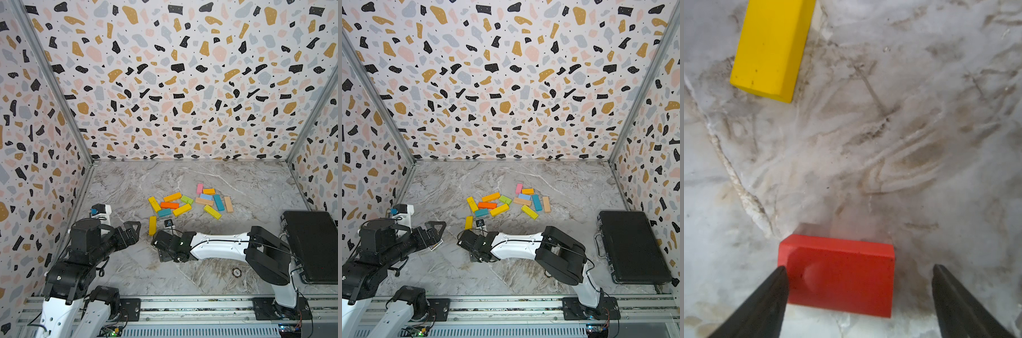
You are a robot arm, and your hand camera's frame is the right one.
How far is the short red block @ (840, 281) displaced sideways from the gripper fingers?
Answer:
1.1cm to the left.
